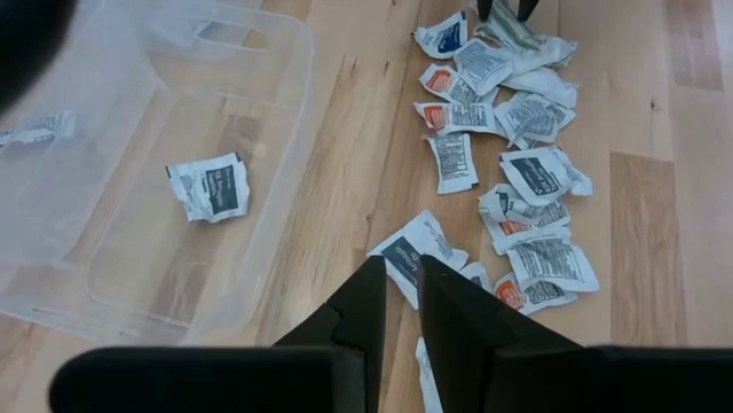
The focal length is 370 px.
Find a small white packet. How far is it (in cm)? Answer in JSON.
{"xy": [418, 240], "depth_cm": 25.0}
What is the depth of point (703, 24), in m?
0.32
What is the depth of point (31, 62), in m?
0.31
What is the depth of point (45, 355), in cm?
23.1
